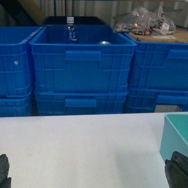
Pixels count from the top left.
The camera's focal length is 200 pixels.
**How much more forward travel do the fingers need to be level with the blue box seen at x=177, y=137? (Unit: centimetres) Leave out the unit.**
22.2

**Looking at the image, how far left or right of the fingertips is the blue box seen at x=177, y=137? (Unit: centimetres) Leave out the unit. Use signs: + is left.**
-19.3

